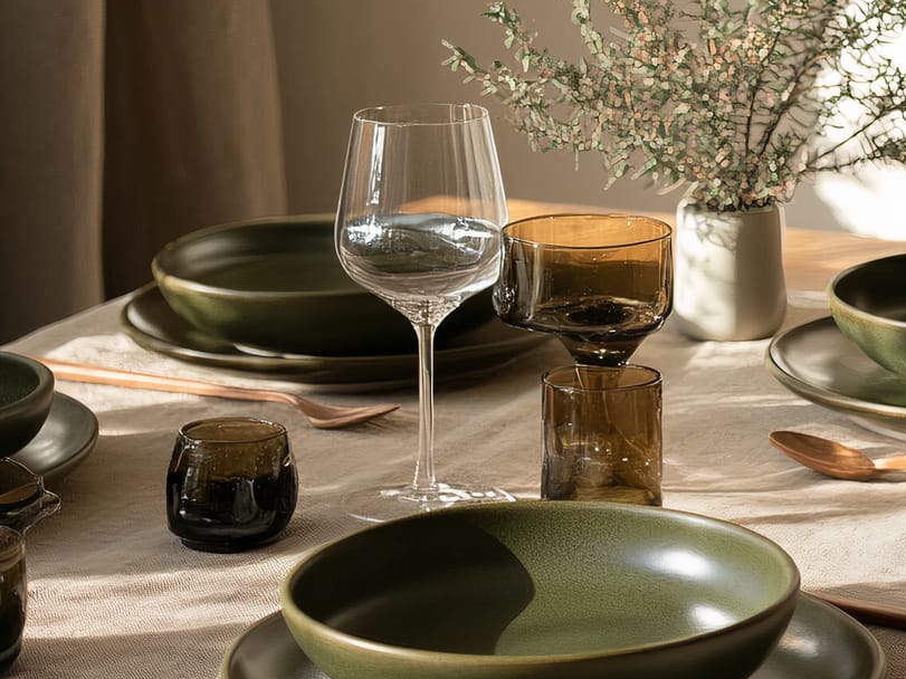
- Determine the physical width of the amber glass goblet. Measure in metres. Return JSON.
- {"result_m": 0.1}
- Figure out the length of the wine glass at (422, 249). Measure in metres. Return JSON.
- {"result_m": 0.2}
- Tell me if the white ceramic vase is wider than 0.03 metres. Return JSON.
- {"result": true}
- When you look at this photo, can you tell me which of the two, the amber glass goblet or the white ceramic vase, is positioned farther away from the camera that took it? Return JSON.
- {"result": "white ceramic vase"}
